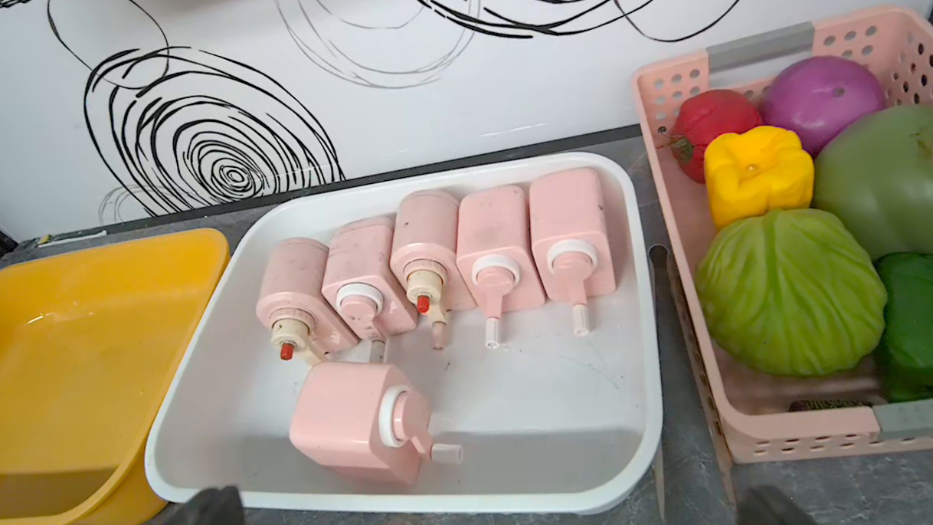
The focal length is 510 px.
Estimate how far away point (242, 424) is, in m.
0.421
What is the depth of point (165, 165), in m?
0.659
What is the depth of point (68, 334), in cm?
57.0
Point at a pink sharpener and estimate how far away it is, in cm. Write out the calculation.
Pixel: (566, 197)
Edges: (533, 258), (609, 247)
Apparent size = √((609 − 533)² + (258 − 247)²) = 77 px
Real size ≈ 5.3 cm
Depth = focal length × real size / apparent size = 510 × 5.3 / 77 = 35.1 cm
